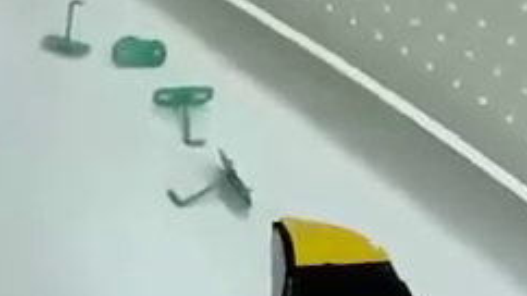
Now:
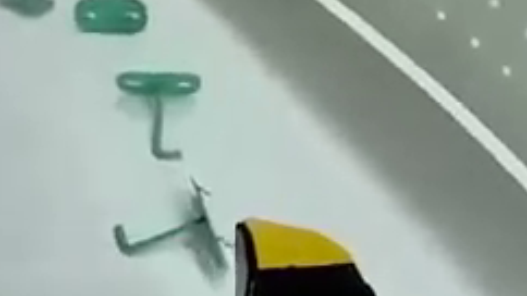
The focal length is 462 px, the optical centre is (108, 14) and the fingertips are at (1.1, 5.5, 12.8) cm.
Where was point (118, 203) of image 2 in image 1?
[166, 175]
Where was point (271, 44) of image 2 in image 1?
[262, 70]
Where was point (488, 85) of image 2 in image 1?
[467, 111]
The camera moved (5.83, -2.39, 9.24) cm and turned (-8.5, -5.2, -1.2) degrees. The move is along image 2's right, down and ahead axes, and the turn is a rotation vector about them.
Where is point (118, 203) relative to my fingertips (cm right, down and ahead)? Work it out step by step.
In image 1: (166, 175)
Lens distortion: noticeable, but triangulation still works here
Corrected for the turn = (166, 175) rotated by (8.5, 5.2, 1.2) degrees = (203, 105)
Disparity in y = 105 - 203 = -98 px
Pixels from centre = 105 - 14 = 91 px
Depth = (focal length * move down - pixels from centre * move ahead) / disparity = (462 * (-2.39) - 91 * 9.24) / (-98) = (-1104.18 - 840.84) / (-98) = -1945.02 / (-98) = 19.8 cm
Right of the camera ~ 0.5 cm
Down from the camera ~ 8.6 cm
Offset = (right, down, depth) - fingertips = (0.5, 8.6, 19.8) - (1.1, 5.5, 12.8) = (-0.6, 3.1, 7.0) cm
Between the fingers? no
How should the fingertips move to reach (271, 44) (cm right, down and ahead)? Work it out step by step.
In image 1: (262, 70)
Lens distortion: small
Corrected for the turn = (262, 70) rotated by (8.5, 5.2, 1.2) degrees = (308, 6)
Disparity in y = 6 - 44 = -38 px
Pixels from centre = 6 - 14 = -8 px
Depth = (focal length * move down - pixels from centre * move ahead) / disparity = (462 * (-2.39) - (-8) * 9.24) / (-38) = (-1104.18 - (-73.92)) / (-38) = -1030.26 / (-38) = 27.1 cm
Right of the camera ~ 10.0 cm
Down from the camera ~ 1.9 cm
Offset = (right, down, depth) - fingertips = (10.0, 1.9, 27.1) - (1.1, 5.5, 12.8) = (8.9, -3.6, 14.3) cm
Between the fingers? no
